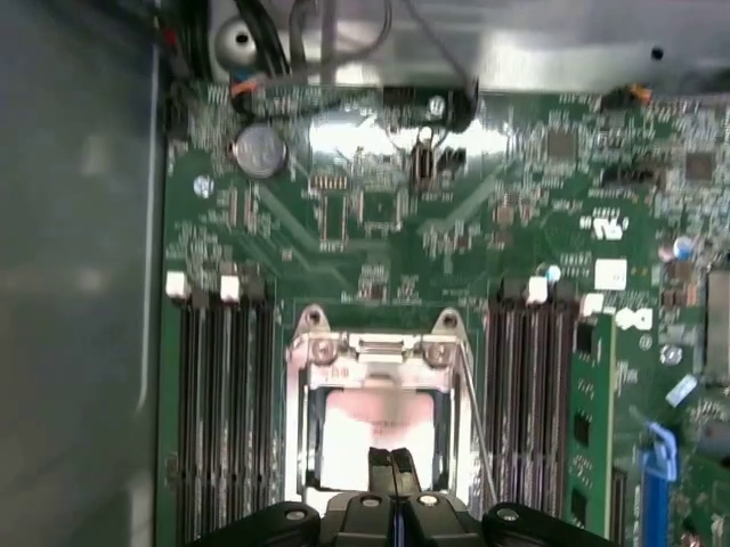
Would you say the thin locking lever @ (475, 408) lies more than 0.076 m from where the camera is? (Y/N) Y
